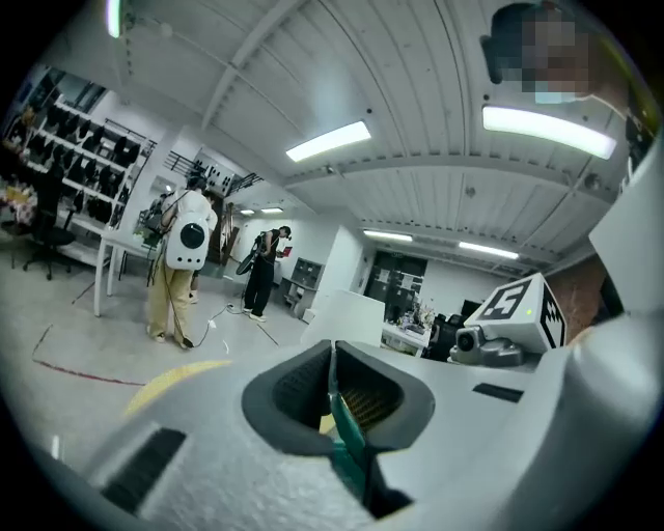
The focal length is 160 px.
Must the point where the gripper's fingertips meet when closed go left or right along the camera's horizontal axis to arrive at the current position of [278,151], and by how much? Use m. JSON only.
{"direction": "left", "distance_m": 0.991}

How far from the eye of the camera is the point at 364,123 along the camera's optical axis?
3.791 ft

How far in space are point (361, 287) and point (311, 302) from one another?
2.20 meters

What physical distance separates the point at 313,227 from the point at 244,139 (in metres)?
2.62

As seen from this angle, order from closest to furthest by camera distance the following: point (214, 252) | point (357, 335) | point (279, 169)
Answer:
point (357, 335) → point (279, 169) → point (214, 252)

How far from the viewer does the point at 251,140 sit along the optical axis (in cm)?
222.5

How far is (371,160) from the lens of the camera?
6.805 ft

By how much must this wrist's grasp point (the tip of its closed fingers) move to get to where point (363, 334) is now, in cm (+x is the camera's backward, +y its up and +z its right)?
(-22.6, -10.8, 6.4)

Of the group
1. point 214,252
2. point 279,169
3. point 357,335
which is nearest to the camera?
point 357,335

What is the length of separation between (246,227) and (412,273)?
258.66 inches

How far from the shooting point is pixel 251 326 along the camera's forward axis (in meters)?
2.15

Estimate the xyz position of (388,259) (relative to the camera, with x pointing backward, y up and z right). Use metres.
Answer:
(-5.206, 0.143, 1.946)

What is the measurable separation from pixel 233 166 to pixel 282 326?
29.760 feet

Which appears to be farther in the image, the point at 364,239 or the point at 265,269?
the point at 364,239

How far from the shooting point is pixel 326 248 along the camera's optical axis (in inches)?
149.43

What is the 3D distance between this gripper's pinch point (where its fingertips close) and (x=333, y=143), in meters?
1.98

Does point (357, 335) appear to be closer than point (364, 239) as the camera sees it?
Yes

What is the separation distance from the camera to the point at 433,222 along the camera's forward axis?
3.06 metres

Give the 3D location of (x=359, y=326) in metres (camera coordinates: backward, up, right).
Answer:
(-0.339, -0.141, 0.062)

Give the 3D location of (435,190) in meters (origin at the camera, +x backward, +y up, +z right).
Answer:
(-2.142, 1.200, 1.678)

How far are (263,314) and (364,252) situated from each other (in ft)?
11.38

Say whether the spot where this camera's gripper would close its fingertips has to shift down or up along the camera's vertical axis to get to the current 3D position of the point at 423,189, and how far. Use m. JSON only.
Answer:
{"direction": "up", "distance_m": 1.297}

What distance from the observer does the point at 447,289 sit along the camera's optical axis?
4100 millimetres

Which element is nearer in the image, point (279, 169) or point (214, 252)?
point (279, 169)

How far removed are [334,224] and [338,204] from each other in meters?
0.55

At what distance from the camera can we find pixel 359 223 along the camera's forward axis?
4.38 m

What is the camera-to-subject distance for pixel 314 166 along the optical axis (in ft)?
8.68
